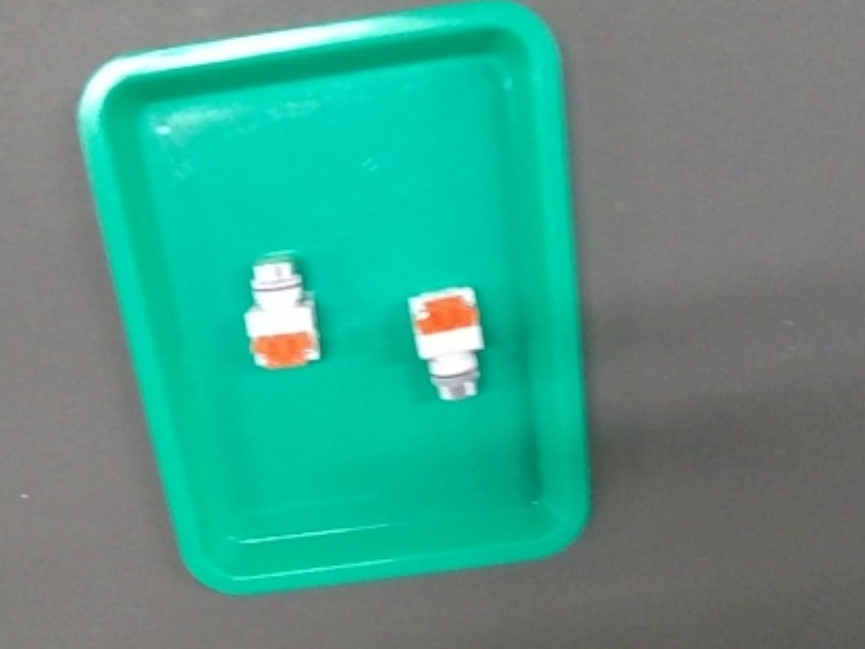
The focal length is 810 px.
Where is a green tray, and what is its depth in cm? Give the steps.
Pixel: (385, 150)
Edge pixels: (309, 28), (393, 575)
Span in the image = √((393 − 309)² + (575 − 28)²) = 553 px
Actual span ≈ 33.0 cm
Distance from the camera = focal length × actual span / span in the image = 810 × 33.0 / 553 = 48.3 cm
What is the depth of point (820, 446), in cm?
52.2
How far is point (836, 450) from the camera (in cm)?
52.3
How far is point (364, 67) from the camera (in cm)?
45.3
